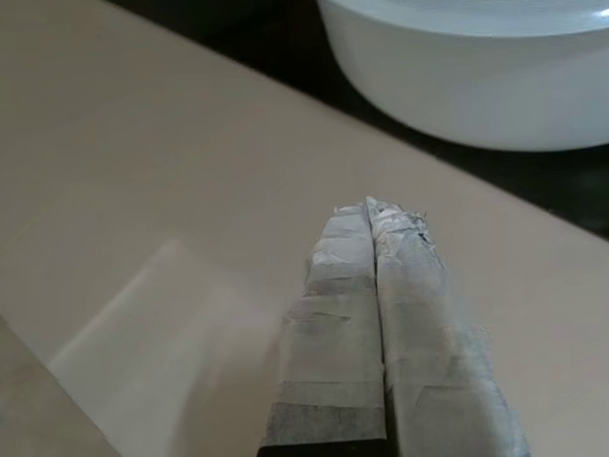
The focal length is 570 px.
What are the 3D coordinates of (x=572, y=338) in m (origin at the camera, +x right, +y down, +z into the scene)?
(0.144, 0.059, 0.298)

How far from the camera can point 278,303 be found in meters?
0.36

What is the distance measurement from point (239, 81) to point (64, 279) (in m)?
0.20

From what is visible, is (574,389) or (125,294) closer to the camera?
(574,389)

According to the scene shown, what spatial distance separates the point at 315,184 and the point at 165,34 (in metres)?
0.24

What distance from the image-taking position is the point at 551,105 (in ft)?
1.06

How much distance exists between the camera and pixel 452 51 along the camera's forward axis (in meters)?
0.32

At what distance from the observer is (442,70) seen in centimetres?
33.3

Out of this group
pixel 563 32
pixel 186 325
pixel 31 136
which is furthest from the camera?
pixel 31 136

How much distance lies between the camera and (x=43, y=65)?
566mm

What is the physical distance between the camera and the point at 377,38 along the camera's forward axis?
35.1 centimetres

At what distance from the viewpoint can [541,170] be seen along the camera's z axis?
35.3cm

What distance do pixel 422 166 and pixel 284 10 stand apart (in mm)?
216

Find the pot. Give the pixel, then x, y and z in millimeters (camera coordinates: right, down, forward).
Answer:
(551,88), at (139, -78, 316)

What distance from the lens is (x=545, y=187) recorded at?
34.5 centimetres

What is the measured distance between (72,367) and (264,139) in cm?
20.8

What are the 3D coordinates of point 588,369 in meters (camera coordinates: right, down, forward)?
(0.149, 0.074, 0.288)

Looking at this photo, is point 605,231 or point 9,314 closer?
point 605,231
